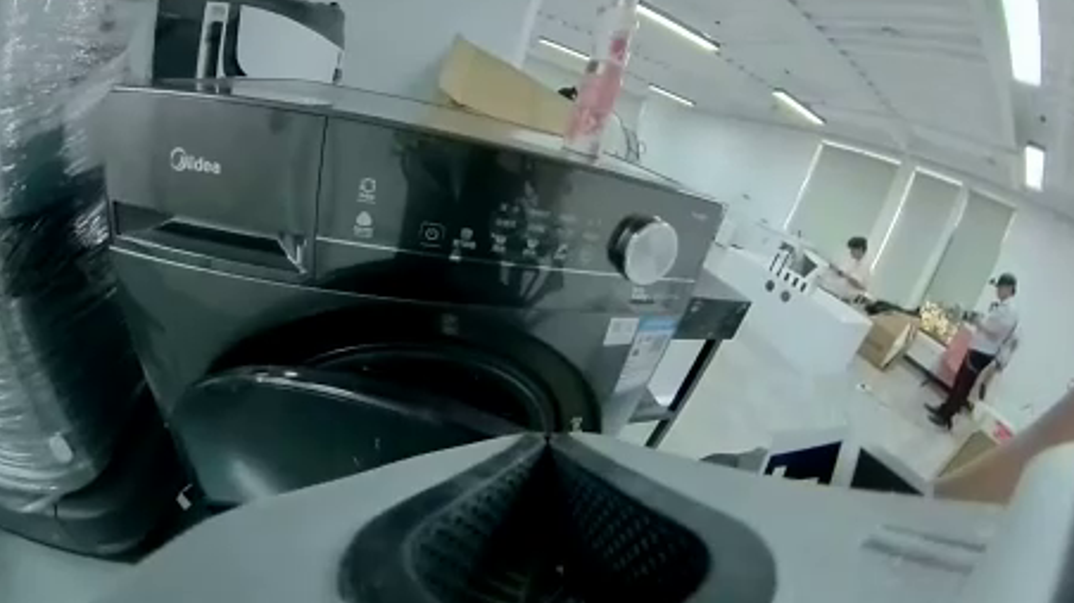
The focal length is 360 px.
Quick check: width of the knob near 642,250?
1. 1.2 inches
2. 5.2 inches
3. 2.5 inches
3. 2.5 inches
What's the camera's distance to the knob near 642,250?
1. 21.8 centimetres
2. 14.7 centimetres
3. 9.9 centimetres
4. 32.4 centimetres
4. 32.4 centimetres
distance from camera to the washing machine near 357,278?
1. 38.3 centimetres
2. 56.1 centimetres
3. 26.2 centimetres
3. 26.2 centimetres
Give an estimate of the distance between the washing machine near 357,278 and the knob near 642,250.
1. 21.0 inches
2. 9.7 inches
2. 9.7 inches
